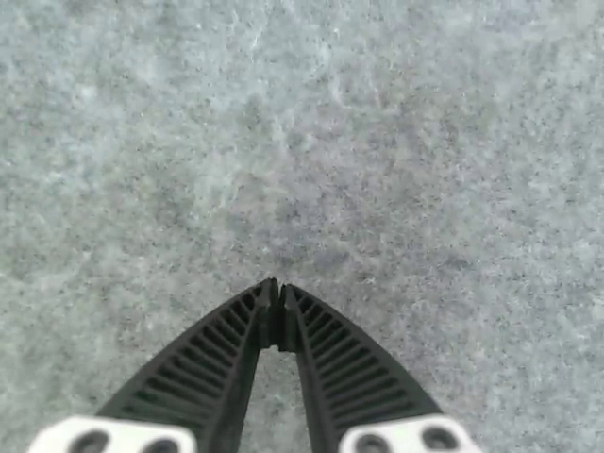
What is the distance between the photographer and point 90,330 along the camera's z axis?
0.14 metres

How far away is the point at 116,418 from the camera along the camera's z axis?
78 millimetres

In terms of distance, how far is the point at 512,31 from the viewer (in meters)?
0.18

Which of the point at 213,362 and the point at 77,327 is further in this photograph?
the point at 77,327

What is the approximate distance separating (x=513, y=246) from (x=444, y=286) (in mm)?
33

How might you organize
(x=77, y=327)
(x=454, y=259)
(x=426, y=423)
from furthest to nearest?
(x=454, y=259) > (x=77, y=327) > (x=426, y=423)

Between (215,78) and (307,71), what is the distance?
1.38 inches

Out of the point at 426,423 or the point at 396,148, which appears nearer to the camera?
the point at 426,423

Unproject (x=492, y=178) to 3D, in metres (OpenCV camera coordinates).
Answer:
(0.077, -0.016, 0.171)

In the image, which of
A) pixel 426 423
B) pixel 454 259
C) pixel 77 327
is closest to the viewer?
pixel 426 423

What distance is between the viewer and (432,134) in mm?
170

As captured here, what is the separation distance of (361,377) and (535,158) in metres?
0.13

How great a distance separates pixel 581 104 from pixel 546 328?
0.320 feet

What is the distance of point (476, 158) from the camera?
6.75 inches

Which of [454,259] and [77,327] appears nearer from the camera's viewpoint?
[77,327]

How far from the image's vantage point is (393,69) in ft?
0.56

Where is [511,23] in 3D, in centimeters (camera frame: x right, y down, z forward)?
(9.2, -8.5, 18.5)

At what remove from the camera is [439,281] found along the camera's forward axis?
16.0 cm

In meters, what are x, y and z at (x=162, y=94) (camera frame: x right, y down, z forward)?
(-0.049, -0.046, 0.158)

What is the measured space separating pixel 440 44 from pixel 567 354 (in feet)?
0.43

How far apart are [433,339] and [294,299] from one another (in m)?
0.06

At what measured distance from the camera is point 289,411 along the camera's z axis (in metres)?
0.14

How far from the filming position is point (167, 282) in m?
0.15
